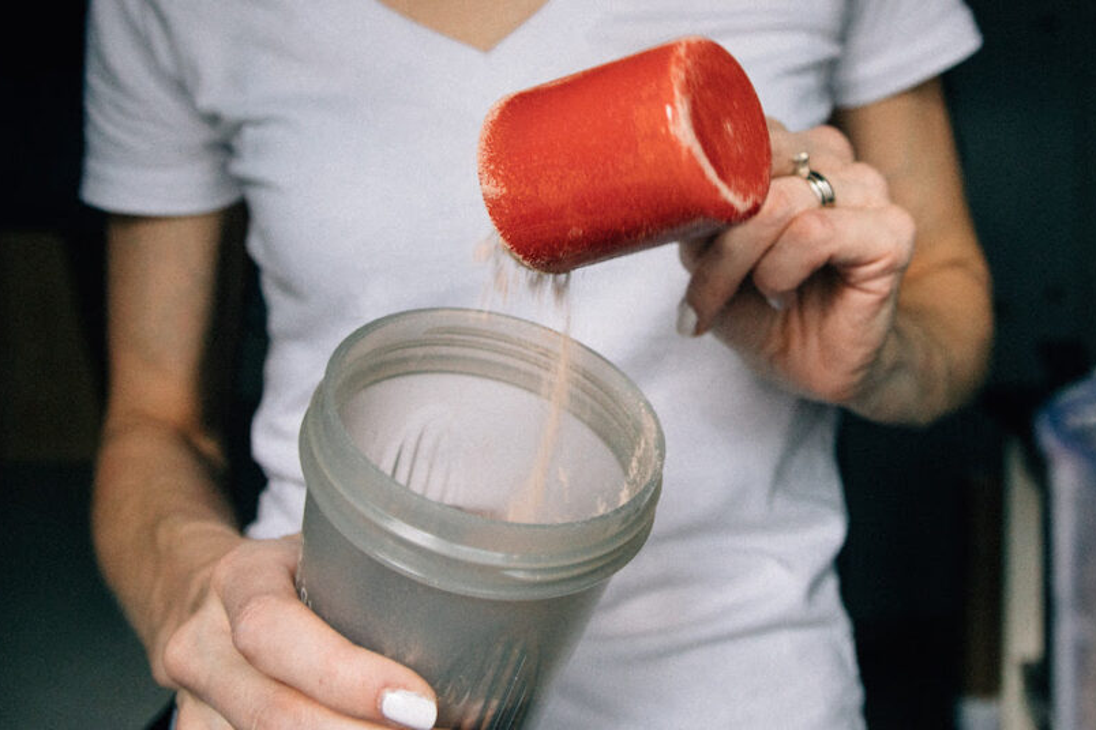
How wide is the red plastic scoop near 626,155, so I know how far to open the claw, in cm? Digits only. 5
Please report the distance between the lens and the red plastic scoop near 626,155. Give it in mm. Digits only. 368
